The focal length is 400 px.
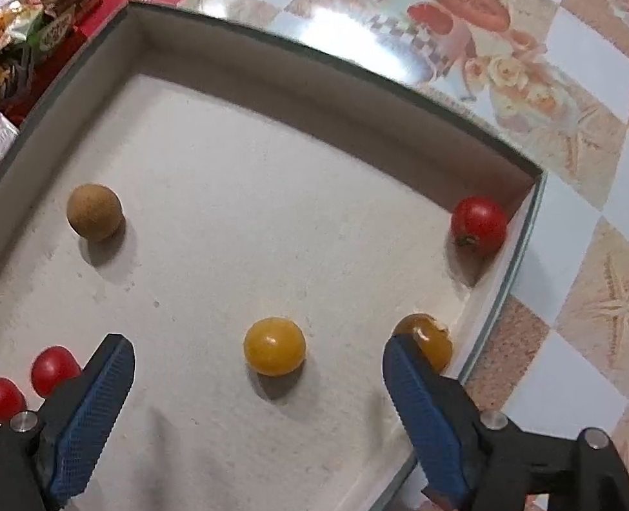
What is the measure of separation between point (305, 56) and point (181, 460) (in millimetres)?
173

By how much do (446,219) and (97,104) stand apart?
183 mm

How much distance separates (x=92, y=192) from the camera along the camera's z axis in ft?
0.47

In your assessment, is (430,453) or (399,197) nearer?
(430,453)

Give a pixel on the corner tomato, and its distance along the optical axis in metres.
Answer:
(478, 224), 0.140 metres

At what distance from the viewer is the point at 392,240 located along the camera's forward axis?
158mm

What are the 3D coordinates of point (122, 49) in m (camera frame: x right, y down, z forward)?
(-0.098, -0.109, 0.170)

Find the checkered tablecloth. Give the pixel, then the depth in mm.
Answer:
[589, 119], 167 mm

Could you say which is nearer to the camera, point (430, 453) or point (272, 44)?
point (430, 453)

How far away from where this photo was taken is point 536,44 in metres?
0.18

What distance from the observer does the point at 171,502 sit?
0.14 metres

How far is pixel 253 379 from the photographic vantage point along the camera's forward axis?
0.15m

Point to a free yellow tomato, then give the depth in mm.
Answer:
(273, 346), 132 mm

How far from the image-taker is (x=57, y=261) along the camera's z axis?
0.527 feet

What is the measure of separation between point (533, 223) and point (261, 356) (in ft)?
0.35

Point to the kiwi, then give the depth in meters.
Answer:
[95, 211], 0.144 meters

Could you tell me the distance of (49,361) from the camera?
0.13 m

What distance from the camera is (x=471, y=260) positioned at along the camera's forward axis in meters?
0.16

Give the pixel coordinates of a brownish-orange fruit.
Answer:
(426, 337)

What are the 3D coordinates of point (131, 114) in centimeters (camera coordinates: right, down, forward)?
(-9.1, -7.2, 17.7)

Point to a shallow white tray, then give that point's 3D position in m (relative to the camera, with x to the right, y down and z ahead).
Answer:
[317,61], at (0.003, -0.077, 0.146)

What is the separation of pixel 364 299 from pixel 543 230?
0.09 meters

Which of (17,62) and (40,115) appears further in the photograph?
(17,62)
